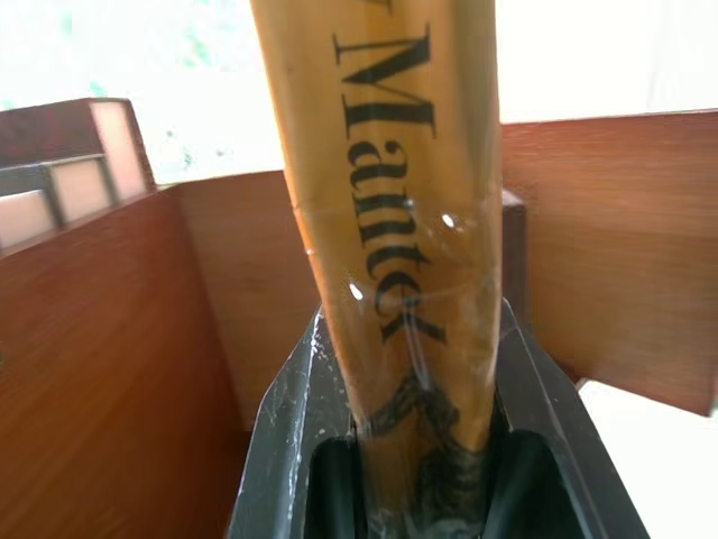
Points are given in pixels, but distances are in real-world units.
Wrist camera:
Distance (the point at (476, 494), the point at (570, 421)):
17 millimetres
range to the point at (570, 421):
61 millimetres
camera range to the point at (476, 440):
59 millimetres
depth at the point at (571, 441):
58 millimetres
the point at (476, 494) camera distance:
61 millimetres
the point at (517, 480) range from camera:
60 millimetres
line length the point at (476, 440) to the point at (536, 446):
8 millimetres
